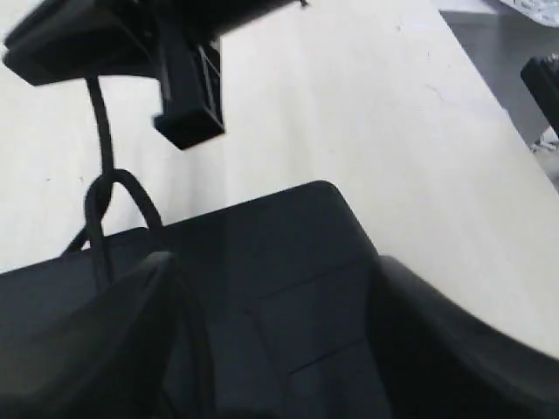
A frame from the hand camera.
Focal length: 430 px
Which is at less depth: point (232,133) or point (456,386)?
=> Point (456,386).
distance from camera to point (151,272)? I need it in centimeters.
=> 9.8 centimeters.
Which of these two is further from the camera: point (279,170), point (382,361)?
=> Point (279,170).
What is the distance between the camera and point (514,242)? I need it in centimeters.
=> 33.2 centimeters.
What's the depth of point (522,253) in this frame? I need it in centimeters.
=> 32.7 centimeters.
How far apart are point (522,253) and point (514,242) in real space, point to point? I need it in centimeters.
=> 1.0 centimeters.
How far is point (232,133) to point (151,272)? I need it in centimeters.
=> 27.5 centimeters.
